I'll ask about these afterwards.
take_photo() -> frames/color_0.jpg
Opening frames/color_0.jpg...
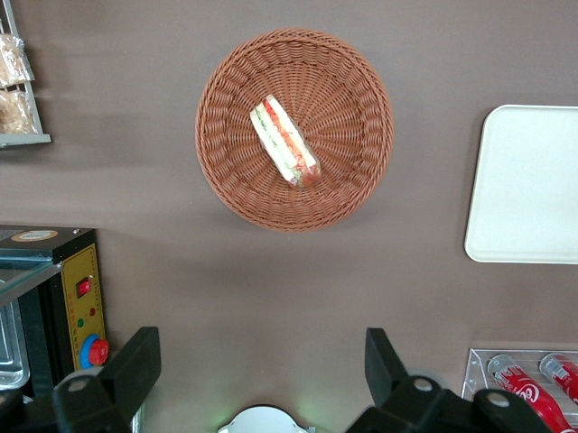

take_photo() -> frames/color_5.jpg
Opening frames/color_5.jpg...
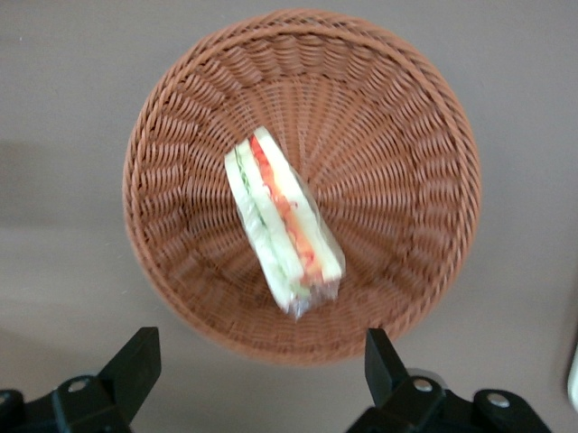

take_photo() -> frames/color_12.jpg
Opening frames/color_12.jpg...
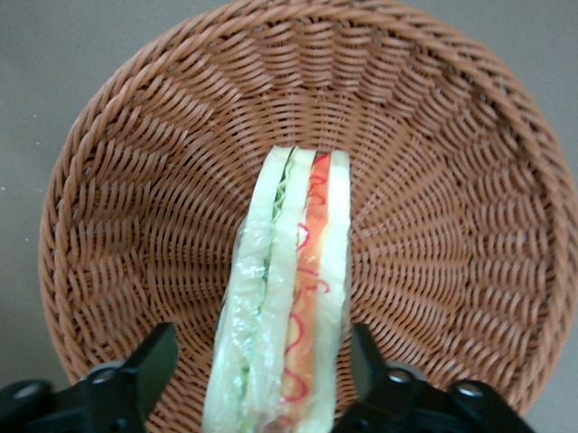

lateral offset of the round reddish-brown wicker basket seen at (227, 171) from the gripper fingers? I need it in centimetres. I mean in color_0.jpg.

8.9 to the left

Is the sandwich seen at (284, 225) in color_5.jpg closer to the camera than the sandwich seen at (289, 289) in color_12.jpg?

no

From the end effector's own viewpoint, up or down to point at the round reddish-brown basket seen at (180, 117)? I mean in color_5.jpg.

up

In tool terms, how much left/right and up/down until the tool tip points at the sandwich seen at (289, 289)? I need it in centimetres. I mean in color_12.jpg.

1.1 to the right, 2.6 up

